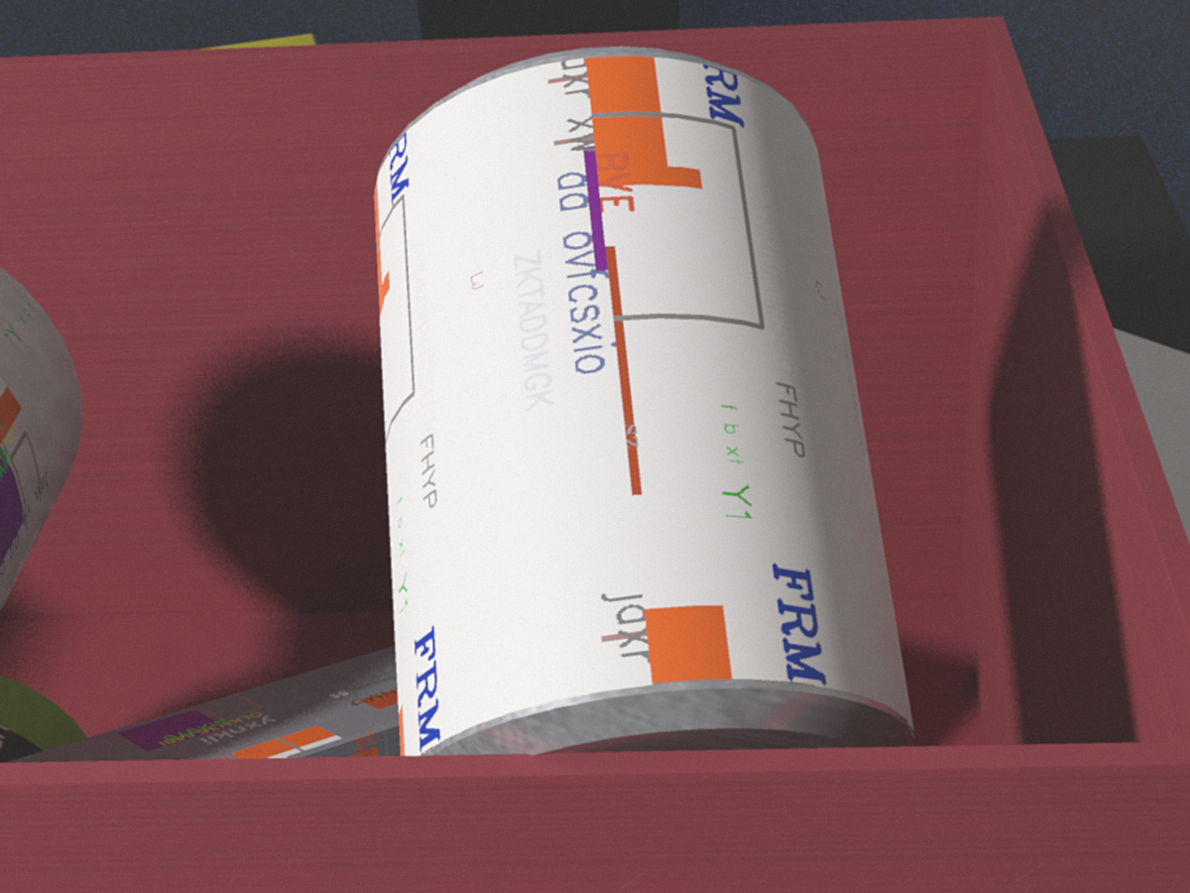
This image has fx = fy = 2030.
Could you work out the distance between the can seen at (625, 423) and the surface at (1181, 536)? Reply in plain English.

The real-world distance between the can seen at (625, 423) and the surface at (1181, 536) is approximately 8.6 cm.

depth check: the surface at (1181, 536) vs the surface at (945, 169), which is farther
Reply in plain English.

Between the surface at (1181, 536) and the surface at (945, 169), the more distant from the lens is the surface at (945, 169).

Estimate depth: the can seen at (625, 423). Reply in plain English.

From the lens, the can seen at (625, 423) is about 27.8 cm away.

